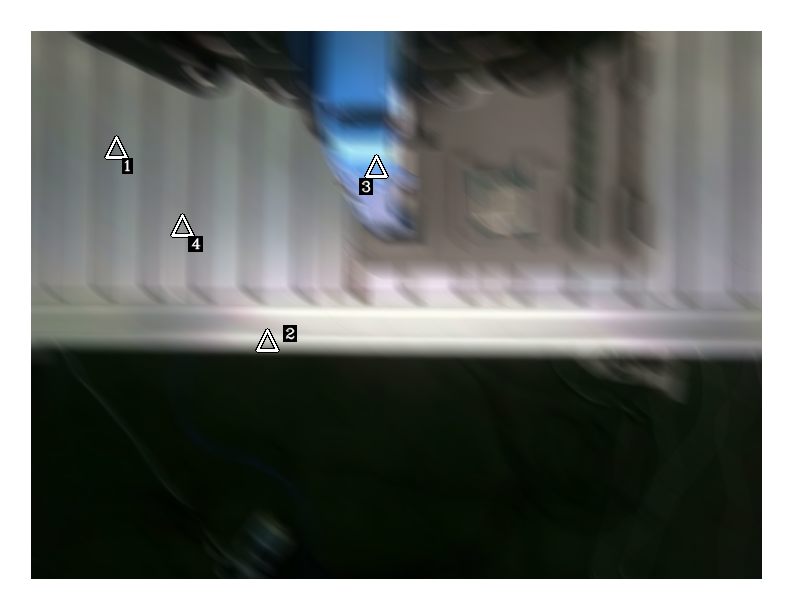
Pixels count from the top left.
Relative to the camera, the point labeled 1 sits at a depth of 14 in.
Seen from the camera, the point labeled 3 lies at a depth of 6 in.
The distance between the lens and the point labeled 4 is 13 in.
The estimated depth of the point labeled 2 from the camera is 13 in.
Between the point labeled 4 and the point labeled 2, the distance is 4 in.
